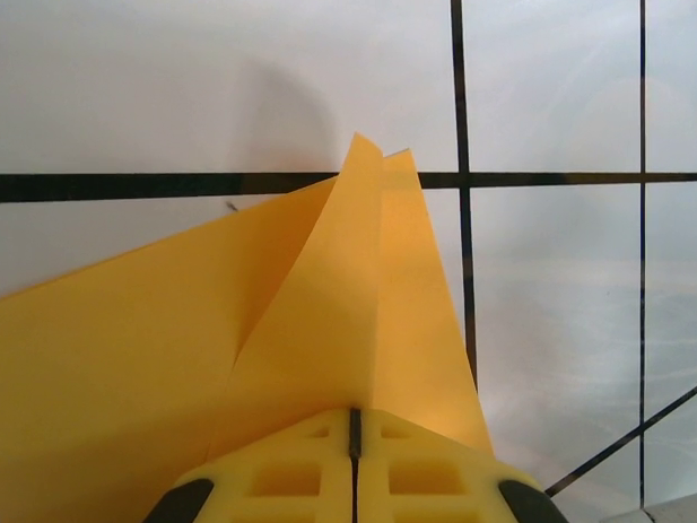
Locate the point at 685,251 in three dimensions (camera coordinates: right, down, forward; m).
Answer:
(0.149, -0.004, 0.195)

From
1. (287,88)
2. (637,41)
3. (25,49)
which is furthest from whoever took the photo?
(637,41)

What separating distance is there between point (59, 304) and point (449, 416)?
0.087 m

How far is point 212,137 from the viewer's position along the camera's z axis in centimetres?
7.8

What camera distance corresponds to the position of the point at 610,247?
15.8cm

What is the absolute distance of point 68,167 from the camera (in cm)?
6.6

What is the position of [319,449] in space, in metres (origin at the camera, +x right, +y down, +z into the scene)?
(-0.005, 0.031, 0.073)

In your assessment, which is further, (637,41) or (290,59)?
(637,41)

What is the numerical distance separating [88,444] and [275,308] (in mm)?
37

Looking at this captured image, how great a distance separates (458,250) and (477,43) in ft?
0.175

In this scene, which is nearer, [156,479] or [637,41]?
[156,479]

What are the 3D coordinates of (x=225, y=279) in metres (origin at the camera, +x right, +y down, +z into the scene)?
(-0.022, 0.003, 0.080)

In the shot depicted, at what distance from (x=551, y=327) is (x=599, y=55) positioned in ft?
0.300

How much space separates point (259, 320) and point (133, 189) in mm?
31

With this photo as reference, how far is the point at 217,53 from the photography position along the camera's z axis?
3.07 inches

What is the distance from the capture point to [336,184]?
90 millimetres

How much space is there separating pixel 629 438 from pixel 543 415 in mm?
64

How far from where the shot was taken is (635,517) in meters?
0.092

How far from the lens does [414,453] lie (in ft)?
0.232

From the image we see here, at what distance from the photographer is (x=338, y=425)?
81 millimetres

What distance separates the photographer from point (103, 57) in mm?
68

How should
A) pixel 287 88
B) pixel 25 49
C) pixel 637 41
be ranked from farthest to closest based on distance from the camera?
pixel 637 41
pixel 287 88
pixel 25 49

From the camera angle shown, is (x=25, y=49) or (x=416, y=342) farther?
(x=416, y=342)
